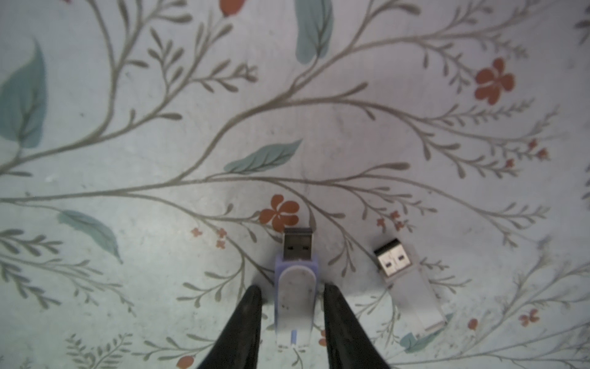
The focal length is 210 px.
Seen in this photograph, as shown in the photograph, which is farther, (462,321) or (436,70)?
(462,321)

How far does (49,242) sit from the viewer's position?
0.082 m

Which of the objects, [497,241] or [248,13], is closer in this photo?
[248,13]

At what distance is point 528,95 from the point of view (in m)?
0.076

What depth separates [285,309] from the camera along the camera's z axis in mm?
87

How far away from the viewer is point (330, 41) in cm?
6.7

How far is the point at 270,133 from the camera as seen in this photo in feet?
0.244

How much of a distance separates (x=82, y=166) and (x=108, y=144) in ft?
0.044

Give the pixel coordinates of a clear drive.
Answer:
[408, 287]

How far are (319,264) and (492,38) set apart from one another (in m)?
0.101

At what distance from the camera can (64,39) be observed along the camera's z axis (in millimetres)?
62

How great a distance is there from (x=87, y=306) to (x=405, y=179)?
0.488 ft

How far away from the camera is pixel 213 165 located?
0.077m

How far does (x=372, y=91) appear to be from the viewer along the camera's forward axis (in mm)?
72

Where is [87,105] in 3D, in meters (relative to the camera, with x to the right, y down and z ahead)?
(-0.068, -0.023, 0.068)

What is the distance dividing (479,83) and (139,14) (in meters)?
0.114

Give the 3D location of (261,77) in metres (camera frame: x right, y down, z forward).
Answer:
(-0.010, -0.032, 0.069)

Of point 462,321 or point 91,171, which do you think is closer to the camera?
point 91,171

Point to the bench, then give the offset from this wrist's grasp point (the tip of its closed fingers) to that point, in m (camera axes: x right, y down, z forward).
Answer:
(159, 128), offset (-0.047, -0.068, -0.024)
